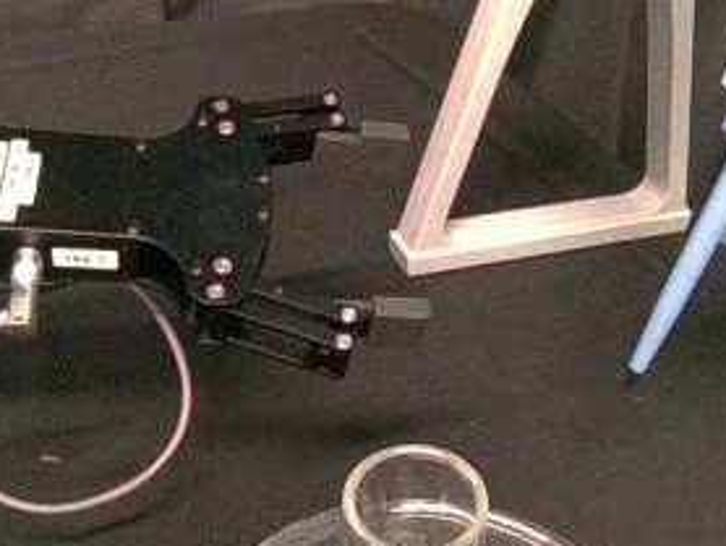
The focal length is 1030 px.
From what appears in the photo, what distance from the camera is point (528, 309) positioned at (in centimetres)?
49.2

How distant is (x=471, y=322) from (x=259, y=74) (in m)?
0.29

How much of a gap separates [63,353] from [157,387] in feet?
0.15

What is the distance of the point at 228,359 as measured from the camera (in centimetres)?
44.1

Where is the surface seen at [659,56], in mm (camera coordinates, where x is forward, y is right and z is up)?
(505, 143, 105)

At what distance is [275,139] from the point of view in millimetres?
367

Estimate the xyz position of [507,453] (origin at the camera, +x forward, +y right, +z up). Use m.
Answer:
(0.414, 0.057, -0.072)

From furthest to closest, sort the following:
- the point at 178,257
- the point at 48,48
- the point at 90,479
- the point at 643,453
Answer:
the point at 48,48, the point at 643,453, the point at 90,479, the point at 178,257

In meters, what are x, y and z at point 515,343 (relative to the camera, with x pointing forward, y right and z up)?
(0.469, 0.069, -0.032)

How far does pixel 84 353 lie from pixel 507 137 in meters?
0.31

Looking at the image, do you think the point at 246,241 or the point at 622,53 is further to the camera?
the point at 622,53

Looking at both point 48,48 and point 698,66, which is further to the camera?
point 698,66

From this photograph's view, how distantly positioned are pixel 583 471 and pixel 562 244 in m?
0.16

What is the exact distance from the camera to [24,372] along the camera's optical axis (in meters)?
0.42

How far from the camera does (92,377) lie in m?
0.42

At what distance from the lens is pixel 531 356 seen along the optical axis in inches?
18.24

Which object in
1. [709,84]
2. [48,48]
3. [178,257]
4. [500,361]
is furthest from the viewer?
[709,84]

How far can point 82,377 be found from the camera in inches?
16.66

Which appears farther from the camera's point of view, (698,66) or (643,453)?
(698,66)

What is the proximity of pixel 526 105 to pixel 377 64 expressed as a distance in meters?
0.12

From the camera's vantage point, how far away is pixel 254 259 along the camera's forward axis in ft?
1.07

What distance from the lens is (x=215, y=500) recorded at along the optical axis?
0.38 metres

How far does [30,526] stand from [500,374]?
0.671 feet
